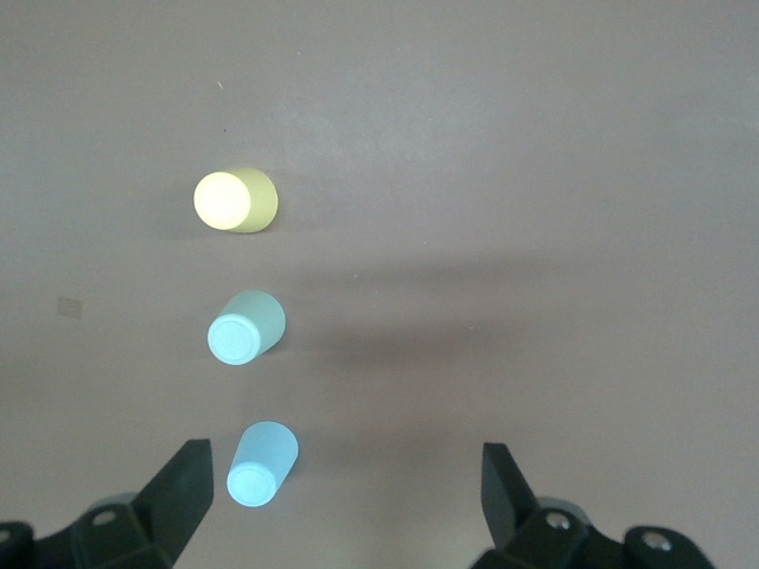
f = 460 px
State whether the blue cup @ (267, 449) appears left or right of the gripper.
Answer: Left.
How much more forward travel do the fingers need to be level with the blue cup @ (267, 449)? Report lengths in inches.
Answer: 13.9 in.
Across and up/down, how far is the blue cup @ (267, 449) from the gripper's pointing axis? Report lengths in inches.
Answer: Left: 4.7 in, down: 6.8 in.
